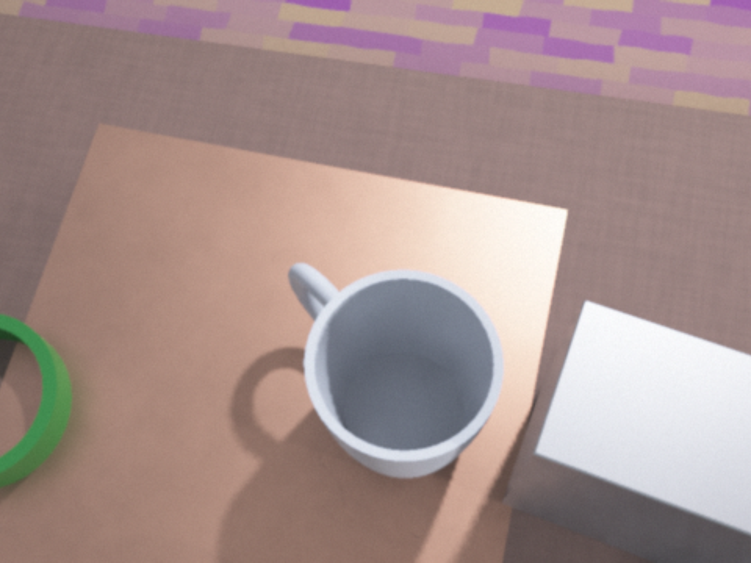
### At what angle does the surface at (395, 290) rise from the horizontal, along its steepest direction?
88°

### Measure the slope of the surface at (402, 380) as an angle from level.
0°

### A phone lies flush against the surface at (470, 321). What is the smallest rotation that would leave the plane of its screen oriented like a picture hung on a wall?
3°

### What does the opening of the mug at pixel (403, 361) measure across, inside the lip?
0.078 metres

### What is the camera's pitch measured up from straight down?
21°

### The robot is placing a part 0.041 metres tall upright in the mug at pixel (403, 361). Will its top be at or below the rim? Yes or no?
yes

